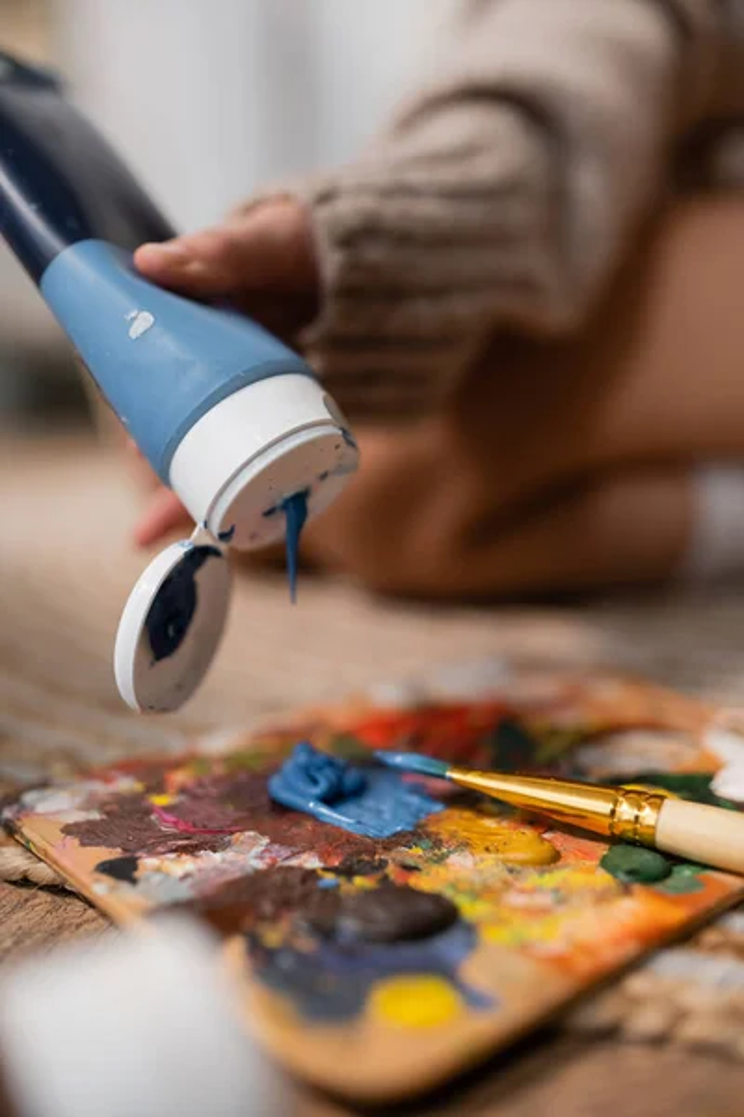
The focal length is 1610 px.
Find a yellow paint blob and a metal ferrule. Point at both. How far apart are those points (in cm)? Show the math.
Yellow paint blob: pixel (491, 836), depth: about 37.9 cm
Metal ferrule: pixel (573, 803), depth: about 37.5 cm
Gap across the image: about 2.1 cm
Depth gap = 37.9 - 37.5 = 0.4 cm
Total distance = sqrt(gap across the image^2 + depth gap^2) = sqrt(2.1^2 + 0.4^2) = 2.1 cm
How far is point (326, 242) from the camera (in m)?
0.478
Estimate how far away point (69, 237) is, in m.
0.411
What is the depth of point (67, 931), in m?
0.354
